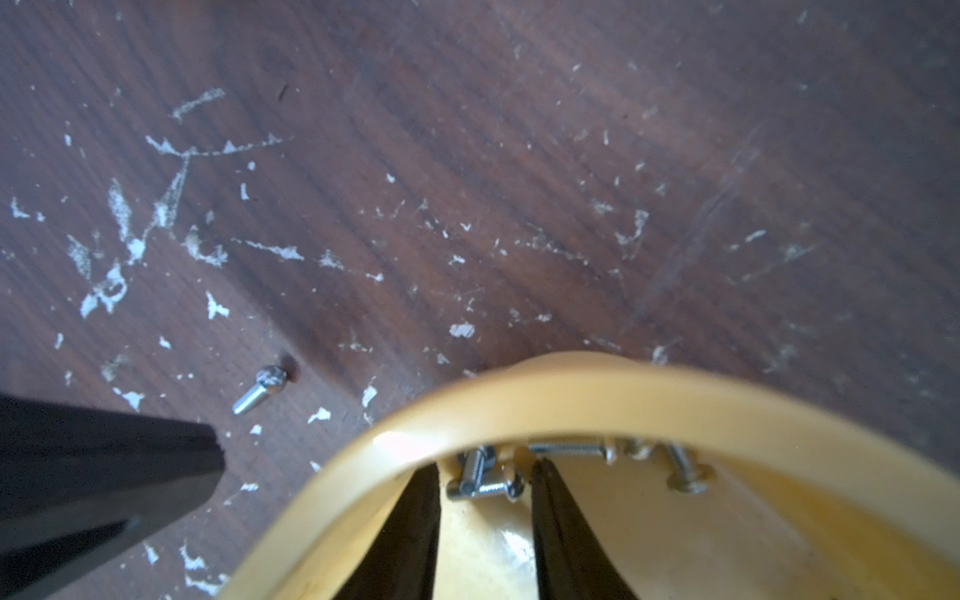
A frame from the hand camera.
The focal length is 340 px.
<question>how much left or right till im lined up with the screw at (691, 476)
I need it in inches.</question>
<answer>Right 2.1in.</answer>
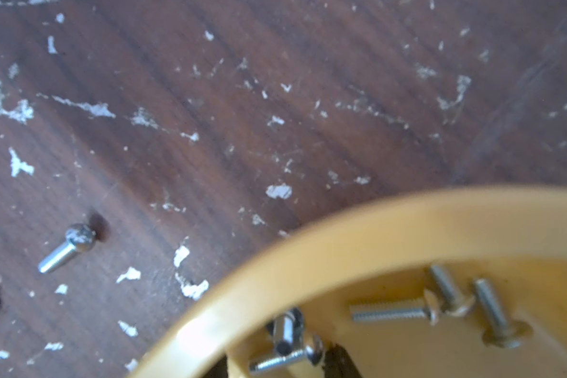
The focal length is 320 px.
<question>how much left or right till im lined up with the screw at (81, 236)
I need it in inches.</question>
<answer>Left 2.6in.</answer>
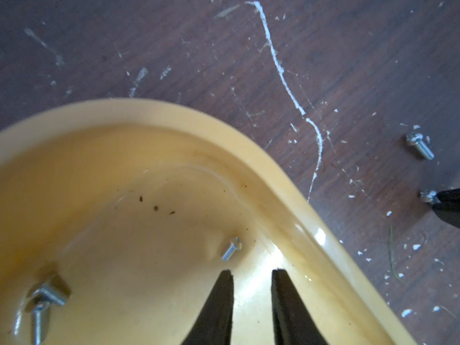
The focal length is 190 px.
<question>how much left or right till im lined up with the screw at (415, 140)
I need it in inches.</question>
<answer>Right 4.3in.</answer>
